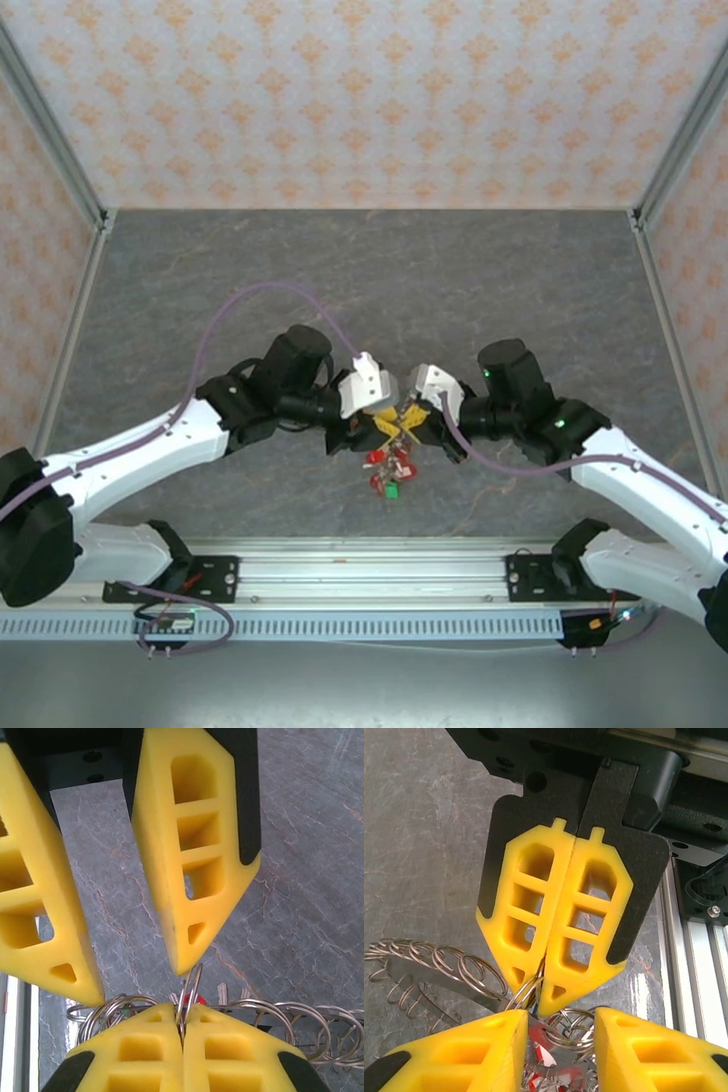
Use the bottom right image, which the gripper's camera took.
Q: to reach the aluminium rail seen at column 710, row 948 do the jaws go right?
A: Yes.
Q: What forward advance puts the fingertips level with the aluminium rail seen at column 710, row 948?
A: 8.1 inches forward.
